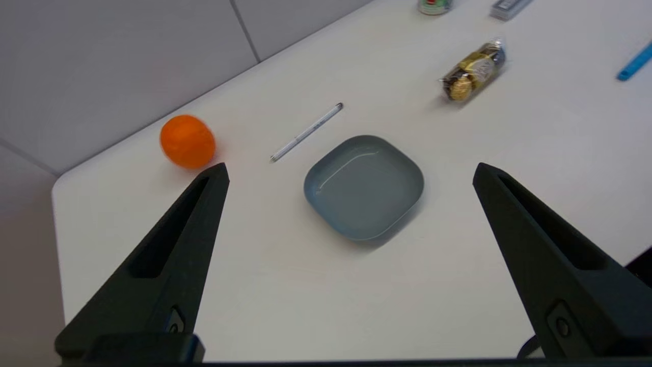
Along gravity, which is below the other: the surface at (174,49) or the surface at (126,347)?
surface at (174,49)

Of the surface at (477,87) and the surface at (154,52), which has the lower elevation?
surface at (477,87)

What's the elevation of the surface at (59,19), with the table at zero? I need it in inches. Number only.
7.7

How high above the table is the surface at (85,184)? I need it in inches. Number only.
0.0

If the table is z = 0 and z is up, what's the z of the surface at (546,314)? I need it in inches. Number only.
11.1

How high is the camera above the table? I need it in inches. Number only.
14.9

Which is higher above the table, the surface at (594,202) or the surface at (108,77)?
surface at (108,77)

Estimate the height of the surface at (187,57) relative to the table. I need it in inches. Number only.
2.9

